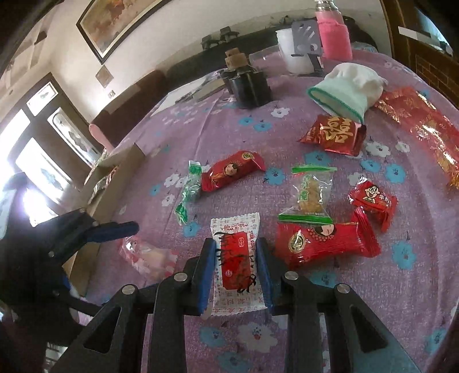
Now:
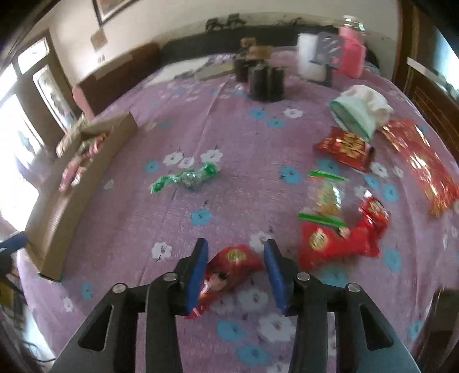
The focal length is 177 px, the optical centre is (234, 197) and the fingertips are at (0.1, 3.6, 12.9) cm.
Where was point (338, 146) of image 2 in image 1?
[323, 134]
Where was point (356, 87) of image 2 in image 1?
[338, 67]
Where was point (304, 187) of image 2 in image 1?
[288, 186]
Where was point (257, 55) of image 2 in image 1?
[233, 64]
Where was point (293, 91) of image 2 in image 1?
[281, 90]
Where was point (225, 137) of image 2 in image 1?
[214, 151]
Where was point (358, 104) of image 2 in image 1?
[341, 83]
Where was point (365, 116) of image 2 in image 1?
[350, 94]
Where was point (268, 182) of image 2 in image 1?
[251, 188]
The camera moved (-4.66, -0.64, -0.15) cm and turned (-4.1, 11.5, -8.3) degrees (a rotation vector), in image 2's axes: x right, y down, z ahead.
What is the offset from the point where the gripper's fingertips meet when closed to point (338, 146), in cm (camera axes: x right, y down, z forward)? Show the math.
In image 1: (323, 134)
Lens distortion: too large to triangulate
Depth ≈ 15.5 cm
Right of the camera ≈ 10.8 cm
Down from the camera ≈ -5.3 cm
Offset = (right, down, depth) − fingertips = (10.8, -5.3, 15.5) − (0.1, 3.6, 12.9) = (10.7, -8.9, 2.6) cm
Is that point where the fingertips would close? no
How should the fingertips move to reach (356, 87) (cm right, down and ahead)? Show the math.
In image 1: (338, 67)
Lens distortion: too large to triangulate
Depth ≈ 17.2 cm
Right of the camera ≈ 17.6 cm
Down from the camera ≈ -15.9 cm
Offset = (right, down, depth) − fingertips = (17.6, -15.9, 17.2) − (0.1, 3.6, 12.9) = (17.5, -19.5, 4.3) cm
Is that point where the fingertips would close? no
